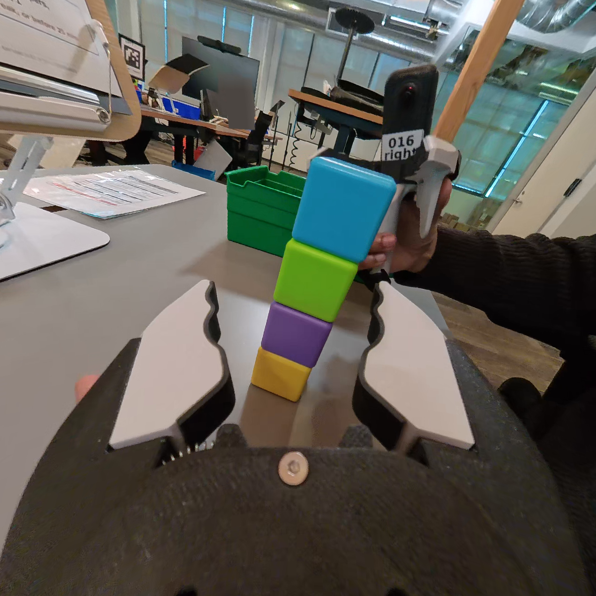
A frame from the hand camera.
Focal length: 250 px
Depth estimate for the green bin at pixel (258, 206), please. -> 37.4 cm
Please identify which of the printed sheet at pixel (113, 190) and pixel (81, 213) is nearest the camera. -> pixel (81, 213)
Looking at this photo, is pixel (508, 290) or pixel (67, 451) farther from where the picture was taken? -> pixel (508, 290)
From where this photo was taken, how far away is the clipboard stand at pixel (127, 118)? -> 28.0 cm
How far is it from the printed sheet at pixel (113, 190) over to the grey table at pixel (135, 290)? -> 33.5 cm
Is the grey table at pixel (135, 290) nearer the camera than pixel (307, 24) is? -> yes
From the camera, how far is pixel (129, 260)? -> 30.1 cm
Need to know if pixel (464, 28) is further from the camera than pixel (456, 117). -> yes
